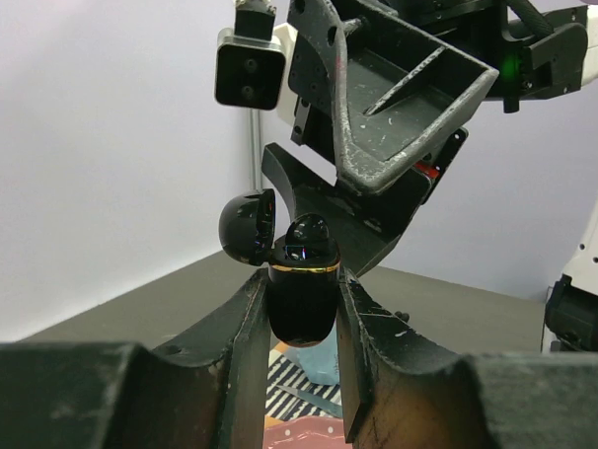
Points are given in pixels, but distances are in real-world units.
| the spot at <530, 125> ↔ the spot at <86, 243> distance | 854 mm. |
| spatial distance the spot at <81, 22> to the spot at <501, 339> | 868 mm. |
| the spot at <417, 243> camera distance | 877 mm. |
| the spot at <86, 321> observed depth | 670 mm. |
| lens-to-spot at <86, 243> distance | 721 mm. |
